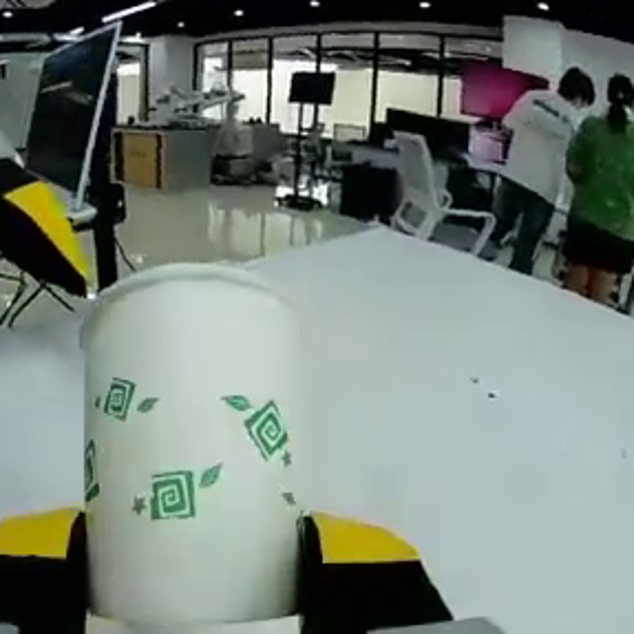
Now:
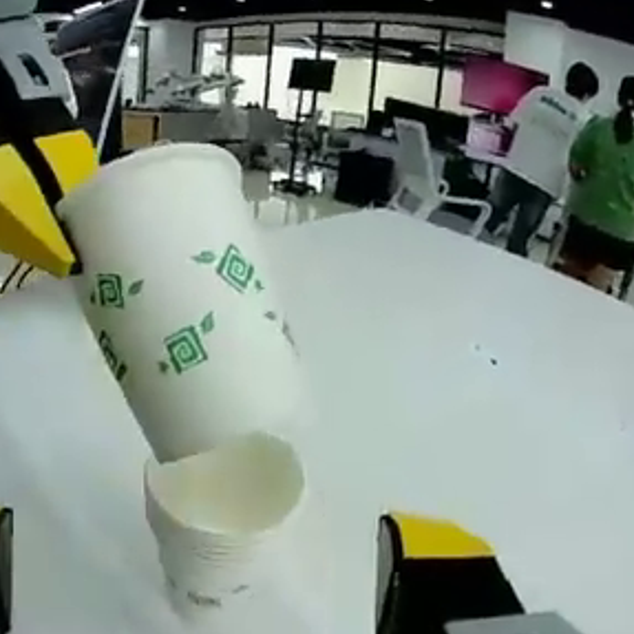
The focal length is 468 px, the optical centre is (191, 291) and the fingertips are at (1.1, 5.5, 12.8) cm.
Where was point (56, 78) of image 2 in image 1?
[0, 142]
